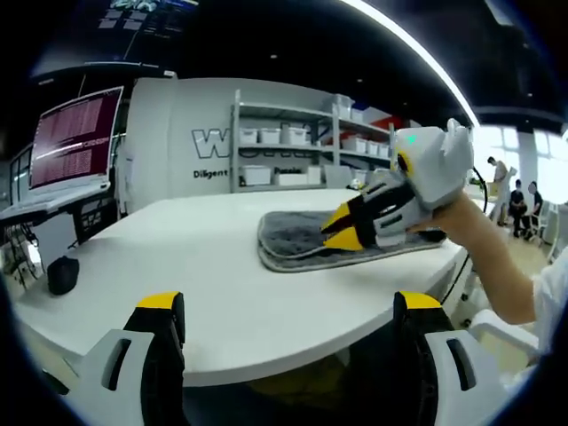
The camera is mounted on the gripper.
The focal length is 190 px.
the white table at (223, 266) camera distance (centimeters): 24.2
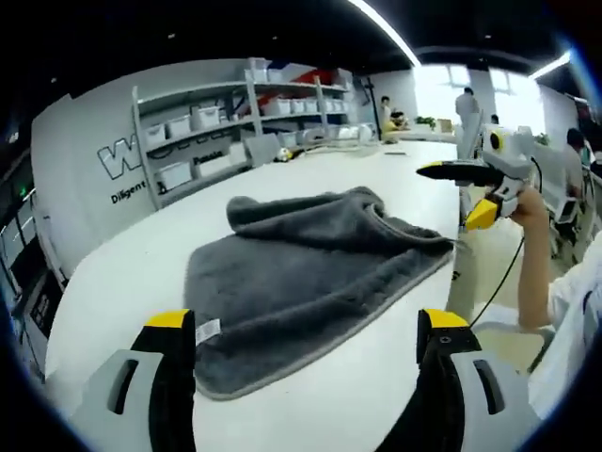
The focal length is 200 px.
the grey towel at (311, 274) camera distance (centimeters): 26.0
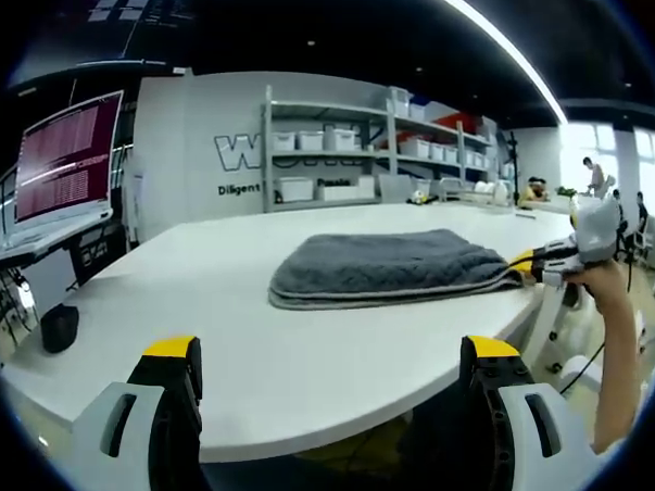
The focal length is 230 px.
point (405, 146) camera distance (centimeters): 306.4
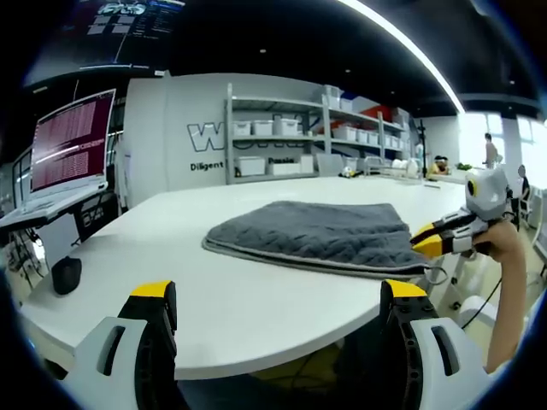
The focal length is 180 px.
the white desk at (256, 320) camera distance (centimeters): 13.7
